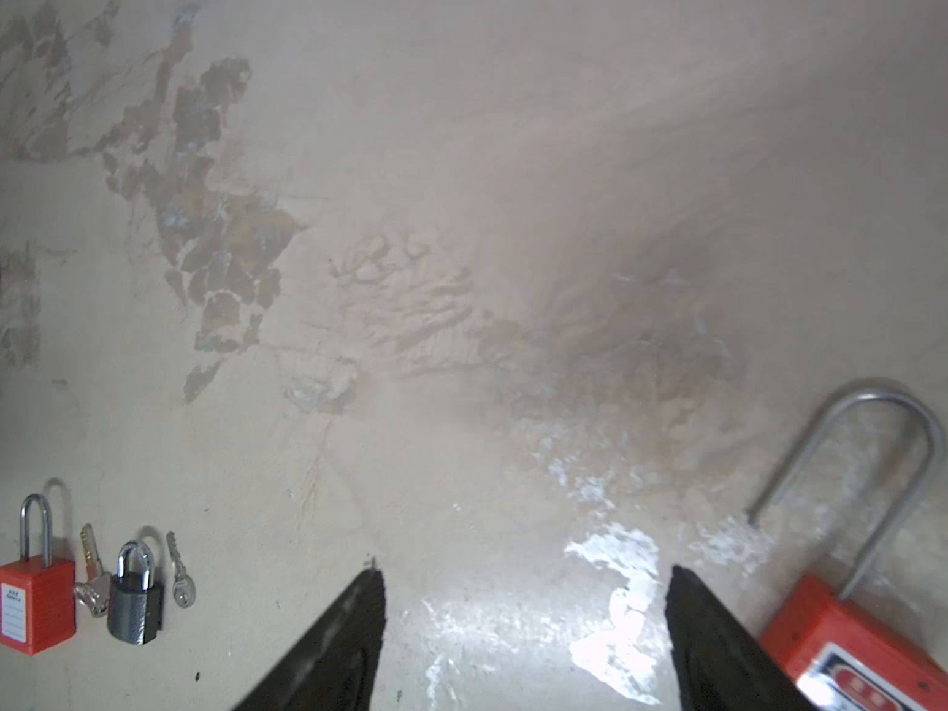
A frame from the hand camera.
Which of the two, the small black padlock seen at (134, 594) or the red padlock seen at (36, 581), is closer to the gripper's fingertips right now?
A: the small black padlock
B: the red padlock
A
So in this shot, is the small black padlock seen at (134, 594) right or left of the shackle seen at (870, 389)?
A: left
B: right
A
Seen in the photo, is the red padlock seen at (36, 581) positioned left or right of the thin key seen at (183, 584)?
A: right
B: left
B
